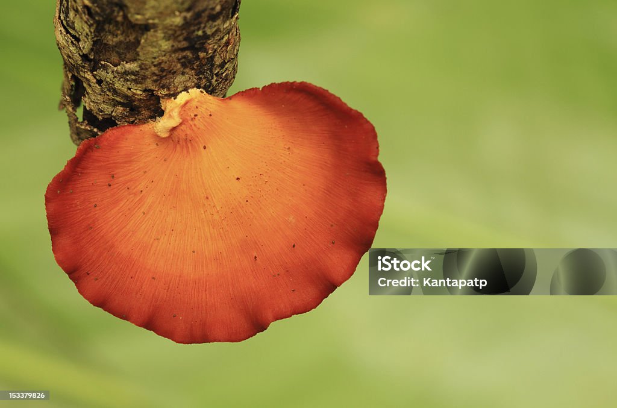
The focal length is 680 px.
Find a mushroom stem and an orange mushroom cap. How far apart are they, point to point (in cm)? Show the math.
Mushroom stem: at (172, 112), depth: about 11.6 cm
Orange mushroom cap: at (220, 211), depth: about 12.2 cm
Difference across the image: about 1.8 cm
Depth difference = 12.2 - 11.6 = 0.6 cm
Straight-line distance = sqrt(difference across the image^2 + depth difference^2) = sqrt(1.8^2 + 0.6^2) = 1.9 cm
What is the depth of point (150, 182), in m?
0.12
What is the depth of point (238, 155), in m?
0.12
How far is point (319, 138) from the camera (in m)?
0.12
